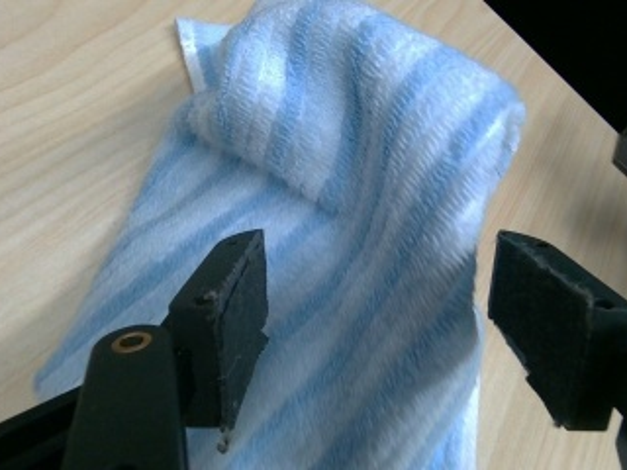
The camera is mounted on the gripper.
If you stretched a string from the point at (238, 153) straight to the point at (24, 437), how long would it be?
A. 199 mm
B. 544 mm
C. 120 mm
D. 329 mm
C. 120 mm
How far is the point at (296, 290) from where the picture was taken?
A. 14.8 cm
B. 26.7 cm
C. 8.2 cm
A. 14.8 cm
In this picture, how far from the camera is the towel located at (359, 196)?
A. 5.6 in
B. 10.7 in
A. 5.6 in
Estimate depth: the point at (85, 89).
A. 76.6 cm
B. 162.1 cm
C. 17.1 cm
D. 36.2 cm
C. 17.1 cm
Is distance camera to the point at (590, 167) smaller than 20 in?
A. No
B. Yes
B. Yes
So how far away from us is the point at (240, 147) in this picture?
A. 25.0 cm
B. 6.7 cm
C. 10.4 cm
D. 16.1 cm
D. 16.1 cm
